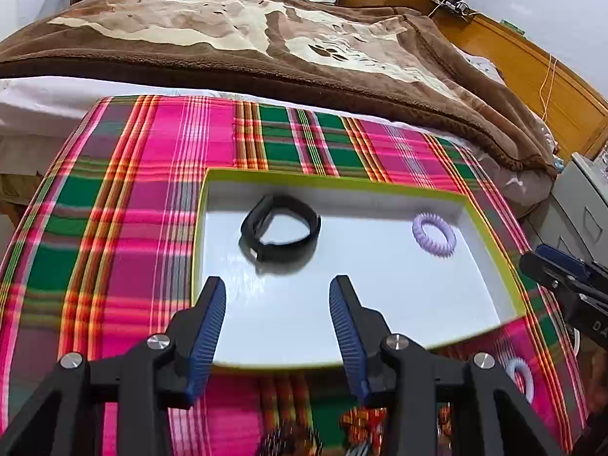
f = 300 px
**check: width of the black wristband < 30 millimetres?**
No.

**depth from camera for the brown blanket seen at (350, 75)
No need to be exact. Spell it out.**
Six hundred seventy-four millimetres.

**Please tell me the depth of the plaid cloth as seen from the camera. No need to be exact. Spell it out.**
One hundred eighty-one millimetres.

